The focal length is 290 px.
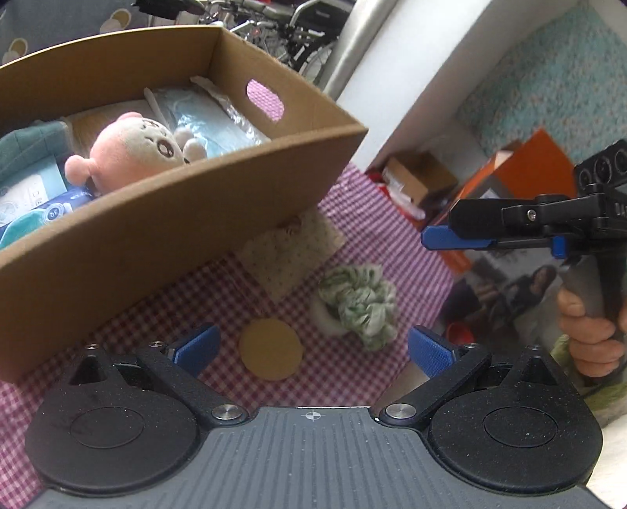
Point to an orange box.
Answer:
(537,165)

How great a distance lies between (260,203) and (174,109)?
0.650 ft

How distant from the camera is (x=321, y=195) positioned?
31.4cm

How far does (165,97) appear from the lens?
11.56 inches

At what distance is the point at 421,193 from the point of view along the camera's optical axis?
1021 millimetres

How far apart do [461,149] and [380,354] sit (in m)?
1.307

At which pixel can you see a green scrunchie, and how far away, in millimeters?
(356, 305), 235 millimeters

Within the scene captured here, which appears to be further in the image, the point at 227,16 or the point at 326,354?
the point at 227,16

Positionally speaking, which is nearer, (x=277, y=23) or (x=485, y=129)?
(x=277, y=23)

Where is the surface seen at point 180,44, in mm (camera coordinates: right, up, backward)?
(-174, 282, -279)

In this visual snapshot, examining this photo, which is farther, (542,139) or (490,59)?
(490,59)

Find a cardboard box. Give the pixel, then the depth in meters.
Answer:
(164, 219), 0.147 meters

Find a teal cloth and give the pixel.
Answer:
(28,147)

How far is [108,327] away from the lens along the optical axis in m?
0.168

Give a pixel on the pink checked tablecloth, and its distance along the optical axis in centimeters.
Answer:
(368, 219), 36.3 centimeters

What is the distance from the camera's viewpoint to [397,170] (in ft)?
3.482

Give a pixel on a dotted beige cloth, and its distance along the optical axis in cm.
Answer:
(289,250), 27.9 cm

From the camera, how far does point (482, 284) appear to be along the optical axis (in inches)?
31.89

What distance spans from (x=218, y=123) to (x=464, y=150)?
1.278 meters

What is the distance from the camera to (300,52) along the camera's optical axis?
1.031 m

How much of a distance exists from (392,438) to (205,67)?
0.462 metres

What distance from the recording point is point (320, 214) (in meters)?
0.326

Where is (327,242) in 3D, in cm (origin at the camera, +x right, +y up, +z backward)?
(1.4, 1.6, -30.7)
